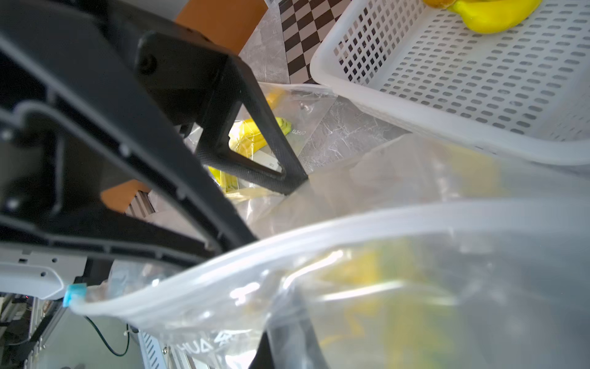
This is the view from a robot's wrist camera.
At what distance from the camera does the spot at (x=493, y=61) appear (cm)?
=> About 25.6 cm from the camera.
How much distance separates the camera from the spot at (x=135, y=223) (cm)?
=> 7.7 cm or so.
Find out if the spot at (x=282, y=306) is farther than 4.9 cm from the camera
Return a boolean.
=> True
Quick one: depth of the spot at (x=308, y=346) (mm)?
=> About 65 mm from the camera.
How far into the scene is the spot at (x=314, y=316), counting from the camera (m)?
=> Close to 0.088 m.
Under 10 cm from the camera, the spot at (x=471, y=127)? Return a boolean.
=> False
